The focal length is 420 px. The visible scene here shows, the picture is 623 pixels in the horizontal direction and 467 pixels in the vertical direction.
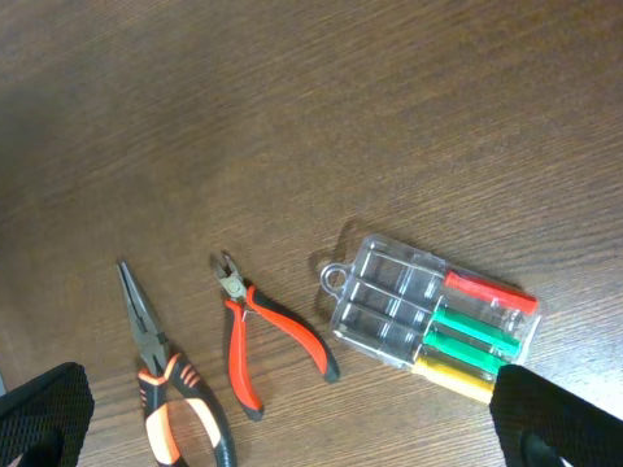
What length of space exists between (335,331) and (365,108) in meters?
0.15

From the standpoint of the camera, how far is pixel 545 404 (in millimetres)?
79

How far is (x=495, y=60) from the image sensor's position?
271mm

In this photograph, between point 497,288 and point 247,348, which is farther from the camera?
point 247,348

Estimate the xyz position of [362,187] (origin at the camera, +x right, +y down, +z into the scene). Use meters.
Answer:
(0.034, -0.030, 0.281)

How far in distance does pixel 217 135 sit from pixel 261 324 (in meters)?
0.14

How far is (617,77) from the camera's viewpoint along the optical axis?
10.32 inches

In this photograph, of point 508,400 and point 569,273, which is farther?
point 569,273

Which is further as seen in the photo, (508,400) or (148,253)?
(148,253)

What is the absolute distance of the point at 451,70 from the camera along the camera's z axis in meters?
0.28

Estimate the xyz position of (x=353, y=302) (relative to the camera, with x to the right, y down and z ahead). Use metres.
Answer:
(0.027, 0.045, 0.277)

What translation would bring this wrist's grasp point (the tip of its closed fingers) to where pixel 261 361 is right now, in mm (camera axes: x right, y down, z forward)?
(-29, 53, 193)

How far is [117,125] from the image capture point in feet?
1.00

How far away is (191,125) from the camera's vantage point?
0.30m

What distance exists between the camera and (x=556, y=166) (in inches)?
10.46

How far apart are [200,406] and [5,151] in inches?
9.83

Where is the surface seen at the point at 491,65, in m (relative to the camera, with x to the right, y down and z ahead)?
(0.114, -0.107, 0.272)

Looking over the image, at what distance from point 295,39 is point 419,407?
0.26 meters

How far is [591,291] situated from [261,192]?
0.705 feet

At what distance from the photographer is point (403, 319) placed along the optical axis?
26.9cm

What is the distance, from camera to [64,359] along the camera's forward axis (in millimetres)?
308

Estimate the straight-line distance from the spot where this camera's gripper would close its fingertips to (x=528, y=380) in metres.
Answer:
0.05

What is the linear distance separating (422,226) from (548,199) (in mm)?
77

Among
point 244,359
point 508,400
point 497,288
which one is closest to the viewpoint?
point 508,400

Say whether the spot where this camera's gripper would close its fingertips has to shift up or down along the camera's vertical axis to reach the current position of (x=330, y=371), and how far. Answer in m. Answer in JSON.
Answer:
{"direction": "down", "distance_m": 0.055}

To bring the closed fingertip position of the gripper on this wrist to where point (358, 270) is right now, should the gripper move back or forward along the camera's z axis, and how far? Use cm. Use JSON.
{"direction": "forward", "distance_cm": 18.3}

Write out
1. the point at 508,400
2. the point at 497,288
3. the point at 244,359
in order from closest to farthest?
the point at 508,400
the point at 497,288
the point at 244,359
